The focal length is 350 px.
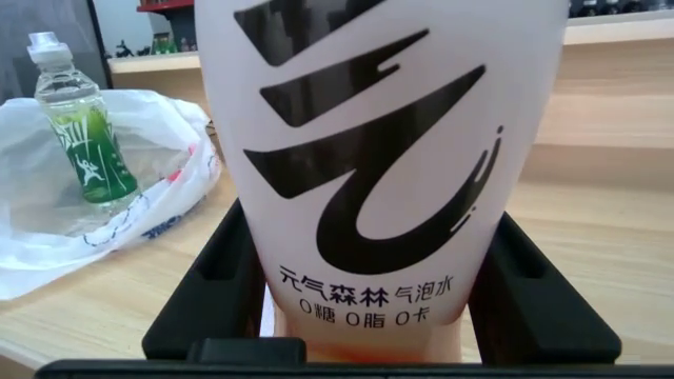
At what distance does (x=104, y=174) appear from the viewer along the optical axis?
0.475 meters

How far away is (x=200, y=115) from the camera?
50.8 centimetres

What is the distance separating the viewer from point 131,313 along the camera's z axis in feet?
1.026

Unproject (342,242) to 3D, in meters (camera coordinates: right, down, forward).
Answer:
(0.001, 0.011, 0.068)

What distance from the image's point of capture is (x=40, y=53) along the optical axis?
41.6 cm

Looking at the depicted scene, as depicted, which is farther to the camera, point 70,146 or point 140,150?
point 140,150

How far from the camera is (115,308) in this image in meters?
0.319

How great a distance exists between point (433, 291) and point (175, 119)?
531mm

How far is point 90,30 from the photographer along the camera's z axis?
2.042ft

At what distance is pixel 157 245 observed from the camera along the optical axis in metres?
0.403

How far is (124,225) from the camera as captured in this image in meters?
0.388

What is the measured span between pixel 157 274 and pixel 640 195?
0.544 m

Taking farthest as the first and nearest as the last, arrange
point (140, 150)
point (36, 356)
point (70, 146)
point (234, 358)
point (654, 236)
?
point (140, 150), point (70, 146), point (654, 236), point (36, 356), point (234, 358)

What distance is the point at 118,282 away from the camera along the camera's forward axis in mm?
351

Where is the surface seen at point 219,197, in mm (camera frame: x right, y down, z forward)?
(-168, 12, 498)

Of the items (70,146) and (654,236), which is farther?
(70,146)

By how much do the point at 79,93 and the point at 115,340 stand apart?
1.061ft

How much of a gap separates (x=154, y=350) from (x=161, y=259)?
1.166ft

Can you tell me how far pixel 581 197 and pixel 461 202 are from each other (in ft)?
1.413

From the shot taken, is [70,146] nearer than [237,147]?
No

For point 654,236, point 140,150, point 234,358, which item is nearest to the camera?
point 234,358

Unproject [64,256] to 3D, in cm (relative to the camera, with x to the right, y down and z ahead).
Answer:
(-29.8, 7.4, 37.6)

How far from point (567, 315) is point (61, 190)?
0.643 metres
